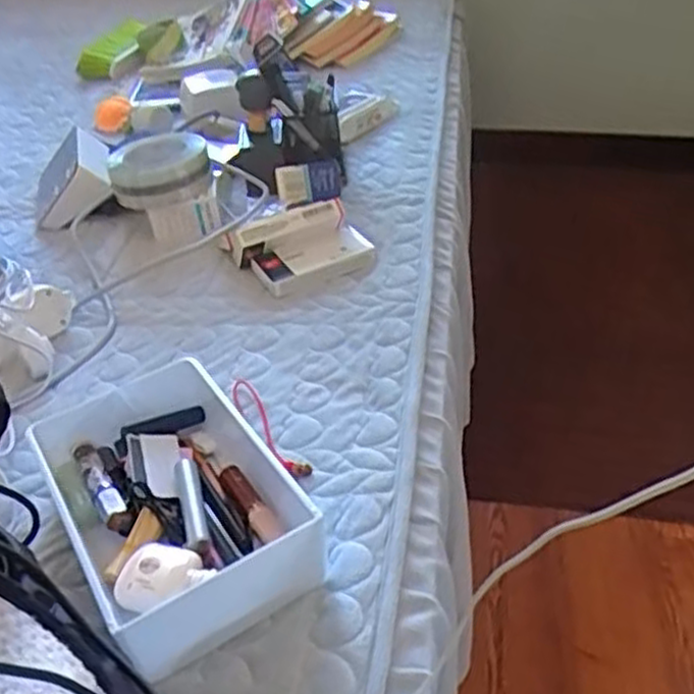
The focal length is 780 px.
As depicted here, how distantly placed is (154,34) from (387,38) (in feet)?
1.404

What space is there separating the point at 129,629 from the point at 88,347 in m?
0.401

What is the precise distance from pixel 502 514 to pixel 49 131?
0.913 meters

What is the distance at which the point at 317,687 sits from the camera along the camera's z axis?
478 millimetres

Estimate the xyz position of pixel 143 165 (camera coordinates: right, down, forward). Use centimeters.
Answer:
(-24.3, -21.6, 92.4)

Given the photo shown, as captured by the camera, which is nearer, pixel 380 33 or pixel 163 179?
pixel 163 179

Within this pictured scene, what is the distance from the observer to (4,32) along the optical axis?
4.997 feet

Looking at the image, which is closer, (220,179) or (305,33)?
(220,179)

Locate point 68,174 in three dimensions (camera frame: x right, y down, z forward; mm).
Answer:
(-357, -221, 993)

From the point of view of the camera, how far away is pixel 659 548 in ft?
3.591

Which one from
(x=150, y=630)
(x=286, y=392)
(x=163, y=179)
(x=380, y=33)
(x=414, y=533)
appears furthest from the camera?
(x=380, y=33)

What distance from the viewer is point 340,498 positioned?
599 mm

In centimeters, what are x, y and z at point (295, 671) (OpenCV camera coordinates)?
(-3.3, 20.4, 48.9)

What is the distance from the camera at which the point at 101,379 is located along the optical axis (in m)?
0.750

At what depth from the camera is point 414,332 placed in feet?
2.435

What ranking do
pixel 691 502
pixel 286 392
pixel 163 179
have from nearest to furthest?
pixel 286 392, pixel 163 179, pixel 691 502

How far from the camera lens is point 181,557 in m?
0.548

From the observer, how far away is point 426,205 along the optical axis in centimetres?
93.7

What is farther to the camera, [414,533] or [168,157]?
[168,157]

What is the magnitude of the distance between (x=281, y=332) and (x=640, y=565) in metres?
0.639

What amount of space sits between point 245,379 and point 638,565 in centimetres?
67.0

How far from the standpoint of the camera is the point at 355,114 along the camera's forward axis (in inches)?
44.84

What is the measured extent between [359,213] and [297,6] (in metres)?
0.637
